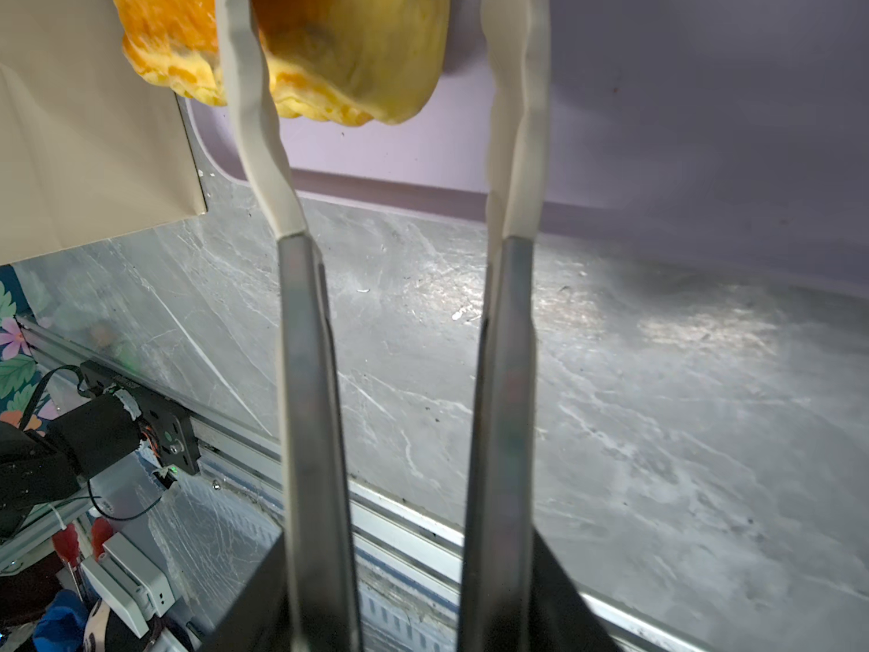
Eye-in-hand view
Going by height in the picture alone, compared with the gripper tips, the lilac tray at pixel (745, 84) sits higher.
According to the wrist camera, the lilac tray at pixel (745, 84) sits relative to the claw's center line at 3.5 in up.
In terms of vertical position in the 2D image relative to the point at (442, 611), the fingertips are further up.
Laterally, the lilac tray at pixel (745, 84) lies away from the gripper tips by 3.5 in to the right.
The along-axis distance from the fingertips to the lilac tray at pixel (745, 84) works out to 1.9 in.
